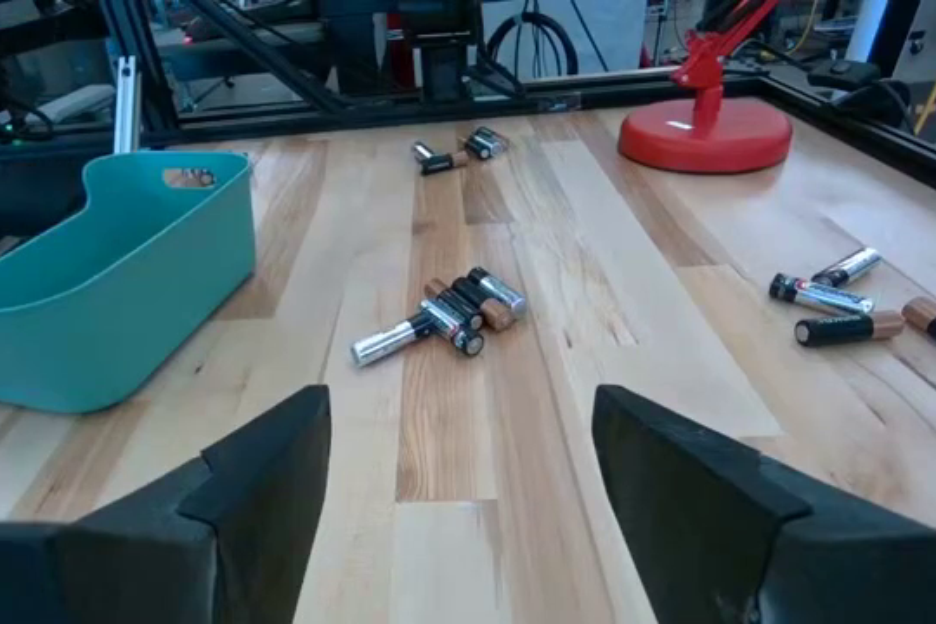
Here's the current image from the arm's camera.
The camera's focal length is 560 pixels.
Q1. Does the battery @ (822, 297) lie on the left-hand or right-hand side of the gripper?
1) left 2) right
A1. 2

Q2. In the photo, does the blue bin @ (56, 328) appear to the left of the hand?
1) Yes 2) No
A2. 1

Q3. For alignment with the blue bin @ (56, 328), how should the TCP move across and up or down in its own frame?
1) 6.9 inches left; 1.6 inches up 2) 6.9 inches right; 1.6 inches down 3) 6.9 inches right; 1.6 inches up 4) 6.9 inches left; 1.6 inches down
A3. 4

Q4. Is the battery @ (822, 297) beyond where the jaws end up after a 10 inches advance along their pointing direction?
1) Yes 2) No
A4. 2

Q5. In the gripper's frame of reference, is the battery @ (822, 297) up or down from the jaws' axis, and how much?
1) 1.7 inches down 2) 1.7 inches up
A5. 1

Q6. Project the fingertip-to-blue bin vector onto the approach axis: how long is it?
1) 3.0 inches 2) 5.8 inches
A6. 2

